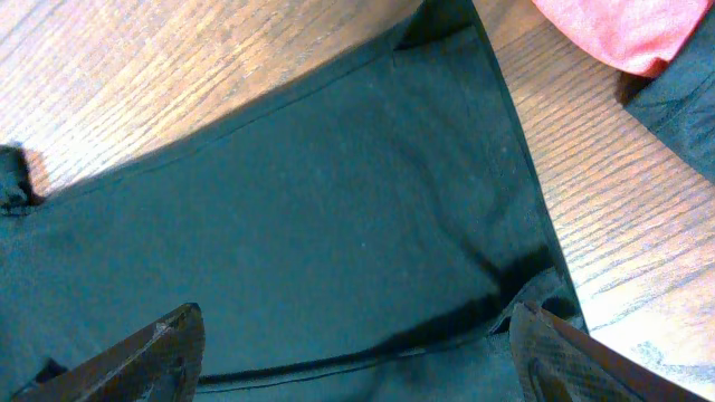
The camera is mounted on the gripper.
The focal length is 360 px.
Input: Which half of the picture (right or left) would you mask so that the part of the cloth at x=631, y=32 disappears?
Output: right
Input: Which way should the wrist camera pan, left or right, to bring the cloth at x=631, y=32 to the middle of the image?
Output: right
